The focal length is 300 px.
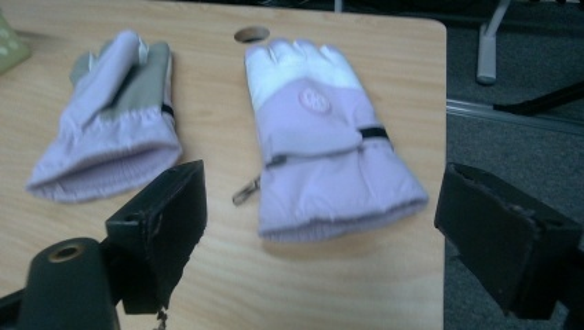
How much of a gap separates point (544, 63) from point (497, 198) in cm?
177.3

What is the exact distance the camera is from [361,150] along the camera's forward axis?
224 millimetres

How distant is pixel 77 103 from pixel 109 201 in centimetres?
10.5

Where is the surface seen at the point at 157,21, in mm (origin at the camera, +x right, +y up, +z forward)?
(-209, 225, 465)

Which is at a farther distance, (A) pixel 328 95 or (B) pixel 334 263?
(A) pixel 328 95

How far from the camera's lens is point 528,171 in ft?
3.25

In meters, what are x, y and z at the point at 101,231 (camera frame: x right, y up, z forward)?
(-0.147, -0.052, 0.229)

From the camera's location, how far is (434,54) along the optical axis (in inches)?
13.99

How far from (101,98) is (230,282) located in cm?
21.6

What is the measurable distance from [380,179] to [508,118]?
1.23 meters

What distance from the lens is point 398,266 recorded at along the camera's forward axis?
0.647 ft

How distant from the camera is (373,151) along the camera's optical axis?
22.2cm

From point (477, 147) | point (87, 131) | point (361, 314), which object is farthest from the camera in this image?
point (477, 147)

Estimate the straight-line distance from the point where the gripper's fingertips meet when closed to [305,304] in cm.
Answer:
10.9

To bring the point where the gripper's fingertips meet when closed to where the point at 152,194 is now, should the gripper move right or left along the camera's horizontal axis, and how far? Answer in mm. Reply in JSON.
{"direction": "left", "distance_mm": 42}

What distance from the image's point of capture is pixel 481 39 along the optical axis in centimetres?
144.5

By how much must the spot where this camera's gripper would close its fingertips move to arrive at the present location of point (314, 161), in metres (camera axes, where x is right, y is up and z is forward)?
(0.008, 0.009, 0.104)

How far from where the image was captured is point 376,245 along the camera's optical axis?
207 millimetres

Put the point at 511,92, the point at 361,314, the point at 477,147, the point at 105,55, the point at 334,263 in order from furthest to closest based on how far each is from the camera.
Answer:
the point at 511,92, the point at 477,147, the point at 105,55, the point at 334,263, the point at 361,314

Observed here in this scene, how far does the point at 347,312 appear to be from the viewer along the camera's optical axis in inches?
7.13

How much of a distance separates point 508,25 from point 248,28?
5.849 ft

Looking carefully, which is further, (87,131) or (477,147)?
(477,147)

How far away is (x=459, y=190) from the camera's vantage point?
0.08 metres

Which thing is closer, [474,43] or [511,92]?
[511,92]

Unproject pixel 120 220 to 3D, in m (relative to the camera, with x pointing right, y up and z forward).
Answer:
(-0.035, -0.012, 0.061)

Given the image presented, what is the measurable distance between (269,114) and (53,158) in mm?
178

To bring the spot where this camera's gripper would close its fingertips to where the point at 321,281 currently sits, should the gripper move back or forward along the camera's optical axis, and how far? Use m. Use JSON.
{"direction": "forward", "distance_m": 0.082}
